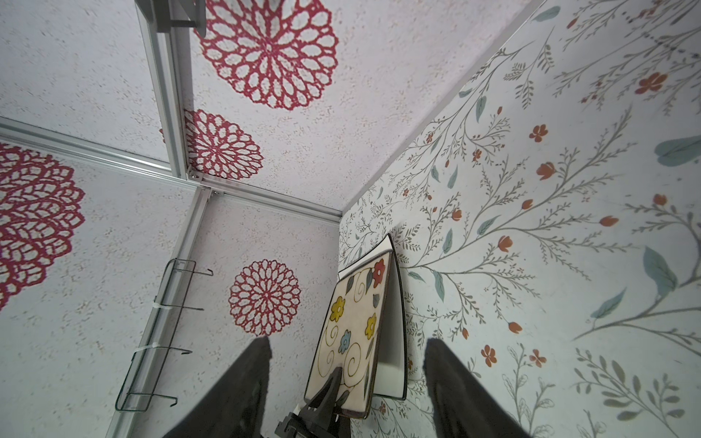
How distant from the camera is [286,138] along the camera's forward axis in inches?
20.65

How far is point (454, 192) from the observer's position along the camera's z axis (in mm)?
331

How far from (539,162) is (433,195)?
142 mm

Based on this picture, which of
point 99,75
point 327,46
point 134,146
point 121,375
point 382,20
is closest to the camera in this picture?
point 382,20

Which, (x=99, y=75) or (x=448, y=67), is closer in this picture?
(x=448, y=67)

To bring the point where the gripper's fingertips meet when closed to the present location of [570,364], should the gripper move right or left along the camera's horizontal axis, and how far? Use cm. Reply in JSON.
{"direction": "right", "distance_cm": 16.9}

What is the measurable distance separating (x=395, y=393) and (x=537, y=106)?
14.38 inches

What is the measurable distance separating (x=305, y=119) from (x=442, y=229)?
0.321 m

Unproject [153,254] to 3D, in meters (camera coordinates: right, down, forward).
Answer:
(-0.425, 0.084, 0.535)

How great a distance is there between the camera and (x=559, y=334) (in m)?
0.196

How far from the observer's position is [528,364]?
21.1 centimetres

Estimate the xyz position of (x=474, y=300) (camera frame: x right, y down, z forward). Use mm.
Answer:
(139, 90, 270)

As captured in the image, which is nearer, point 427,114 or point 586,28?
point 586,28

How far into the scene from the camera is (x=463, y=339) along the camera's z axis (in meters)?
0.271

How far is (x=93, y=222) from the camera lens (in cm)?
51.1

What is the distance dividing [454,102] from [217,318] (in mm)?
609

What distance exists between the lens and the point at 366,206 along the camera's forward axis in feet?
1.861

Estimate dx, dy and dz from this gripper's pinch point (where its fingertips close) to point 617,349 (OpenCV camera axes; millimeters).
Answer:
(183, 36, 71)

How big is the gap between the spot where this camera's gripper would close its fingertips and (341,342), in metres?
0.353

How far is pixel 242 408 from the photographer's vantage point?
2.84 inches

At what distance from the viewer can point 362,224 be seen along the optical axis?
1.868 ft

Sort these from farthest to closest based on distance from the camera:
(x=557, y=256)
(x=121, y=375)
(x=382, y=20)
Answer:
(x=121, y=375), (x=382, y=20), (x=557, y=256)

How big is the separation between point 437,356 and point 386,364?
12.87 inches

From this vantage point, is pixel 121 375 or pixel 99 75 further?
pixel 121 375

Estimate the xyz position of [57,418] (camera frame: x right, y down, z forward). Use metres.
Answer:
(-0.468, 0.309, 0.395)

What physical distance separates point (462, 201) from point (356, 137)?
0.901 feet

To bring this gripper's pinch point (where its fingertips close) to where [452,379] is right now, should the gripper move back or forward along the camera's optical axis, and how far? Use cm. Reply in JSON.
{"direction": "back", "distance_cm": 2.3}
